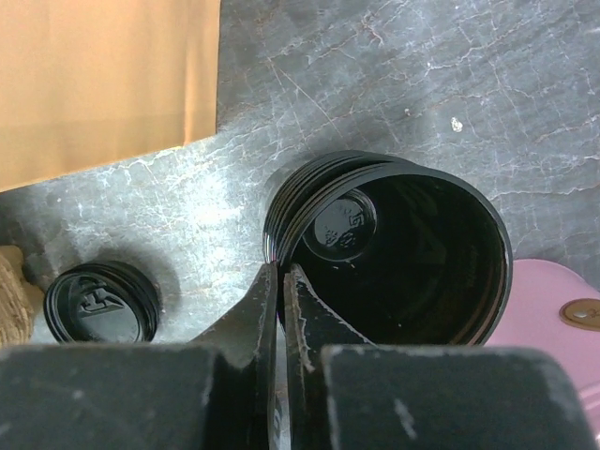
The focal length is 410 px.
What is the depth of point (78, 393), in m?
0.03
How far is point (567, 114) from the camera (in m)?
0.26
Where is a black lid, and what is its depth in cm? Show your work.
Pixel: (101, 295)
Edge pixels: (45, 300), (158, 302)
Span in the image = √((158 - 45)² + (302 - 300)²) = 113 px
True span ≈ 9.3 cm
Distance from the camera = focal length × true span / span in the image = 410 × 9.3 / 113 = 33.7 cm
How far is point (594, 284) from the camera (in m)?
0.29
